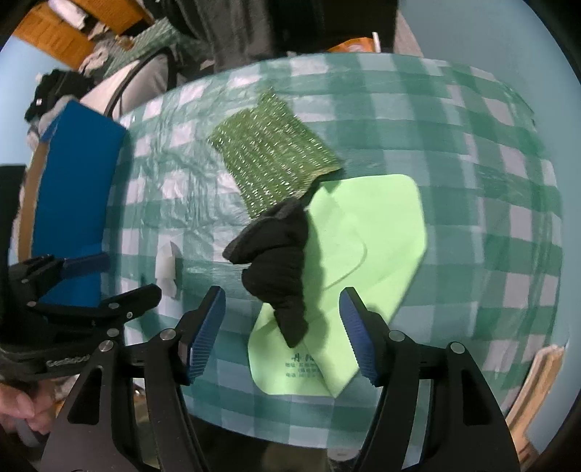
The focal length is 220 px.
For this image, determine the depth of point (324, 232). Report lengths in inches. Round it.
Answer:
Approx. 6 inches
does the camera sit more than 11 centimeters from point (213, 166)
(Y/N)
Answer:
Y
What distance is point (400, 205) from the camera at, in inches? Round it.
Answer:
Approx. 6 inches
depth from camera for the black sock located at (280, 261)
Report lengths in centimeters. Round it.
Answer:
Approx. 14 centimeters
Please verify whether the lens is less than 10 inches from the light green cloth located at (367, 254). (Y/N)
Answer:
Y
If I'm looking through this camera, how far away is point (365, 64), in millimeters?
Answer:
Approx. 161 millimeters
